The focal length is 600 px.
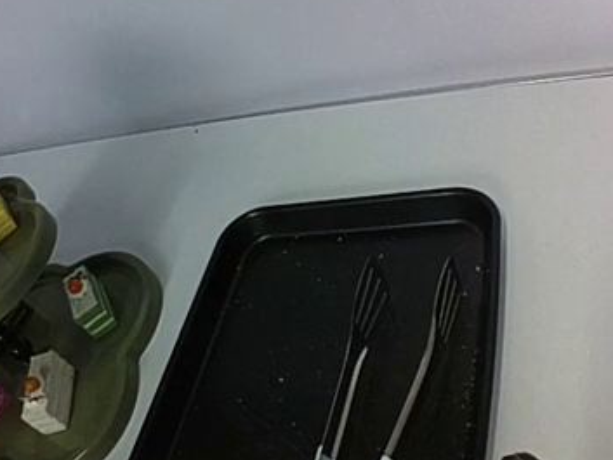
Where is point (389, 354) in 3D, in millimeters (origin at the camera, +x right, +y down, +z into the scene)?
(59, 87, 408)

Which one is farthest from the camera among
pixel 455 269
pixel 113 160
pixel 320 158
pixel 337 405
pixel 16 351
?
pixel 113 160

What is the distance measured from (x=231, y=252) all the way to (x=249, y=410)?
0.153 meters

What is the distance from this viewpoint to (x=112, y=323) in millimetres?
518

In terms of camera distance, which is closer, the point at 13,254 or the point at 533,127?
the point at 13,254

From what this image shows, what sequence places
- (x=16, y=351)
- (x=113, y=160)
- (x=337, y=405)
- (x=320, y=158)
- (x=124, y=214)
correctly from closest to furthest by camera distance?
(x=337, y=405)
(x=16, y=351)
(x=320, y=158)
(x=124, y=214)
(x=113, y=160)

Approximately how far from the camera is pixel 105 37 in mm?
674

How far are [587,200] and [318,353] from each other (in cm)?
23.7

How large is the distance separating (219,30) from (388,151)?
237mm

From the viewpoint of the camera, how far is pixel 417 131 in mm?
559

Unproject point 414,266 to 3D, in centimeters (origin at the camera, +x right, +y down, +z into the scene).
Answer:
(8.3, 2.8, 45.3)

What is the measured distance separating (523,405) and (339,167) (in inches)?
11.58

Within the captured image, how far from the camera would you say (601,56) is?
0.529 m

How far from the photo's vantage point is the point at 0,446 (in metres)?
0.467

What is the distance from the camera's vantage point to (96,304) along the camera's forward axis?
505mm

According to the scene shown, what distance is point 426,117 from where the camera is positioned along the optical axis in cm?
56.8

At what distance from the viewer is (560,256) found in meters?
0.409

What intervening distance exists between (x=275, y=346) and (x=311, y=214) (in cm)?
12.1

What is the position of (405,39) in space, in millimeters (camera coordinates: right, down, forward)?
(103, -191, 578)

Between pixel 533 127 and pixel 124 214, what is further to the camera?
pixel 124 214

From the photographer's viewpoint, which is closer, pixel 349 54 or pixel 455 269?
pixel 455 269

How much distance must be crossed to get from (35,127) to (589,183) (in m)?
0.774

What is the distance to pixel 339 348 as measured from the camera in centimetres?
42.9
